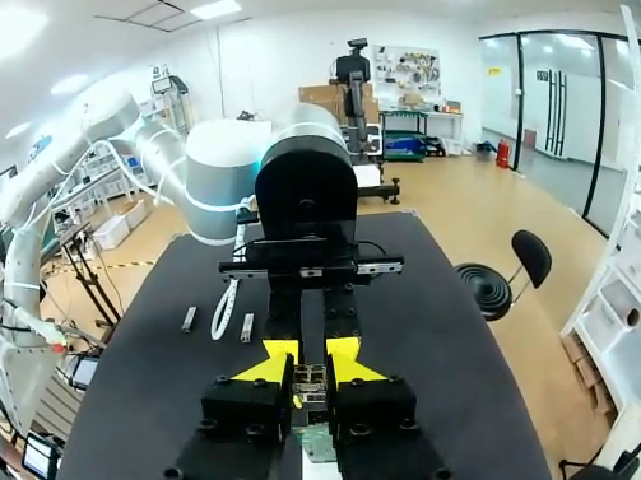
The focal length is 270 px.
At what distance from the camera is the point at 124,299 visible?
1632mm

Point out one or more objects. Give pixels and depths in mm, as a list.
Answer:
- module (307, 382): 109 mm

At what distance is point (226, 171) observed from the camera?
0.30 m

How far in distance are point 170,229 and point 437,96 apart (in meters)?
4.02

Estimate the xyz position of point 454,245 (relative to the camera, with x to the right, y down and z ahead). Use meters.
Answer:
(0.972, 0.026, 1.790)

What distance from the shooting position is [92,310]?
5.016ft

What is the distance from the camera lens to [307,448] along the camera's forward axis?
170 mm

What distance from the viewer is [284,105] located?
128.74 inches

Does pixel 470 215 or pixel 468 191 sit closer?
pixel 470 215

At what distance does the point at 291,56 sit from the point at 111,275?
329.3 cm

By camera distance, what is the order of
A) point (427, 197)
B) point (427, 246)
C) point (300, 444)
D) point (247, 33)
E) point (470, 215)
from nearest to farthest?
point (300, 444) → point (427, 246) → point (470, 215) → point (427, 197) → point (247, 33)

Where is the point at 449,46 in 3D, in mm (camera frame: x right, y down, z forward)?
(1920, -2966, 2925)

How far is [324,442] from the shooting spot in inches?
6.30

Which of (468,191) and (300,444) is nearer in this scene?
(300,444)

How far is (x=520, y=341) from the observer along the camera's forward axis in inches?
40.19

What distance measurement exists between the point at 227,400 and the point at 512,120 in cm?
459.0

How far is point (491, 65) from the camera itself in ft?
9.74

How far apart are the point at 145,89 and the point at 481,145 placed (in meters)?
5.34
